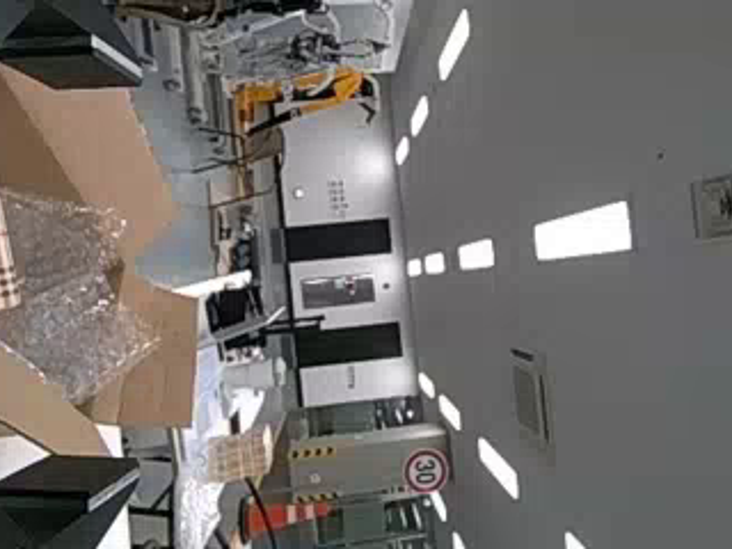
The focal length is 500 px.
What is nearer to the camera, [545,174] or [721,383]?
[721,383]

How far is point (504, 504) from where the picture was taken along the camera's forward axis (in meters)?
5.40

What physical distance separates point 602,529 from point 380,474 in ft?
16.60

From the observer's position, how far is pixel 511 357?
4.75 m

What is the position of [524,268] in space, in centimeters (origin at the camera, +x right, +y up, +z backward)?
(137.2, 5.0, -422.4)

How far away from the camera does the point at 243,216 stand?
5470 millimetres

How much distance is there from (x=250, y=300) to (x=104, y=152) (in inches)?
53.39

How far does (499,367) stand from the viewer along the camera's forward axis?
16.824ft

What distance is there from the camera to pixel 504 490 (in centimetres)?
535.5

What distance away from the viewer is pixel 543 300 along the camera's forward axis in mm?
3890

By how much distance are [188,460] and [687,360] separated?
7.373ft

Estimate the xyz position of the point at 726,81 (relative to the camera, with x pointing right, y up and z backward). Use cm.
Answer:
(144.0, 77.5, -190.8)

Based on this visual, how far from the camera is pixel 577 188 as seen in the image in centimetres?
317.7

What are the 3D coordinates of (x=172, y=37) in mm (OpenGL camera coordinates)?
(-1391, 1711, -3585)

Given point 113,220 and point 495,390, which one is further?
point 495,390

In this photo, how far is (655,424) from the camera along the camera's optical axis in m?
2.59

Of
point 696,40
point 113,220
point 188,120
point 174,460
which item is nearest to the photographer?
point 113,220

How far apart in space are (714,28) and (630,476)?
2404 mm

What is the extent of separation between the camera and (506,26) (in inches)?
161.20

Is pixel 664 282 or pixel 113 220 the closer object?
pixel 113 220

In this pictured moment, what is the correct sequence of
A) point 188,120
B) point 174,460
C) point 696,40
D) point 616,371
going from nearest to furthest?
point 174,460
point 696,40
point 616,371
point 188,120

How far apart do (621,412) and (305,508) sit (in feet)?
10.16

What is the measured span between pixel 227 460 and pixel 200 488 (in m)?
0.12
